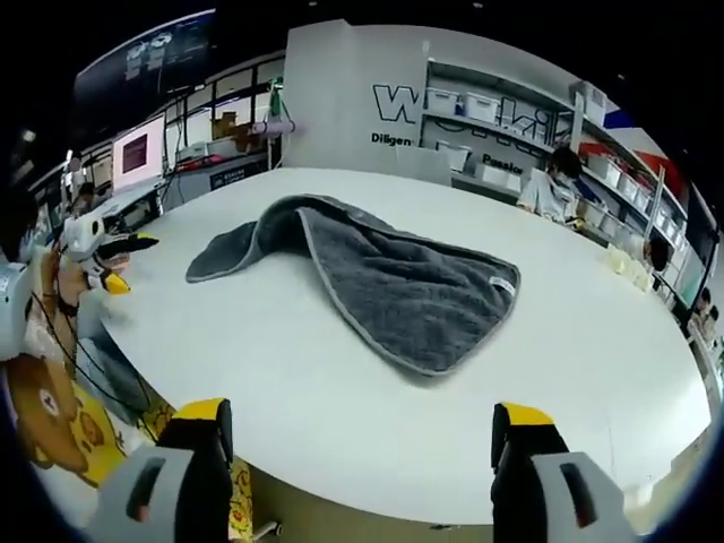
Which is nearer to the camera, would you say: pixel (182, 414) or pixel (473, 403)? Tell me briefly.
I'd say pixel (182, 414).
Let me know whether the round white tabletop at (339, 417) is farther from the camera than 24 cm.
No
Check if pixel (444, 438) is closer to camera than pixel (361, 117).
Yes
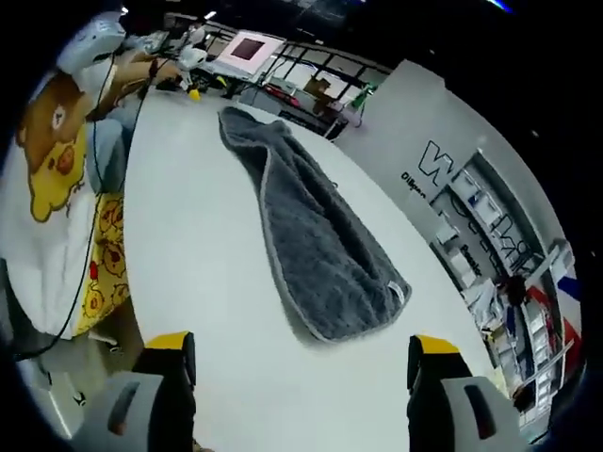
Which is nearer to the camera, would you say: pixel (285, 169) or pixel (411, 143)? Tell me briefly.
I'd say pixel (285, 169).
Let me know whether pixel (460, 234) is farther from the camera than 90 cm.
Yes
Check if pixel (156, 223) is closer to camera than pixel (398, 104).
Yes
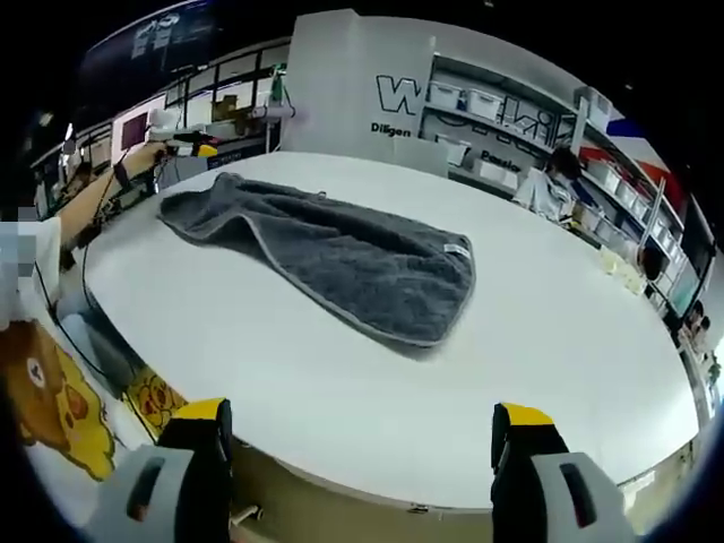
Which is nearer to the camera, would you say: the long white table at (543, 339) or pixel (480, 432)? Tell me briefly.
I'd say pixel (480, 432).
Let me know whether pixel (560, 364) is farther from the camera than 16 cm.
Yes
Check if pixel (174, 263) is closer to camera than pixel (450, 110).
Yes
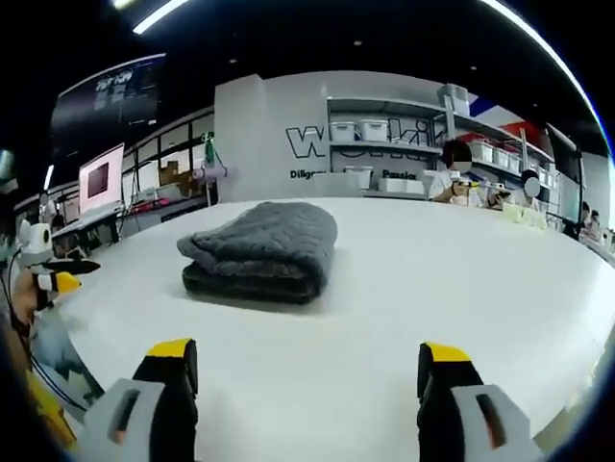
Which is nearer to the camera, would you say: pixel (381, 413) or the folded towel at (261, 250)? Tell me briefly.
I'd say pixel (381, 413).
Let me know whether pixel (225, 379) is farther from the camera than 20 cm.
No
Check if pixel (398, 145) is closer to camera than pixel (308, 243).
No
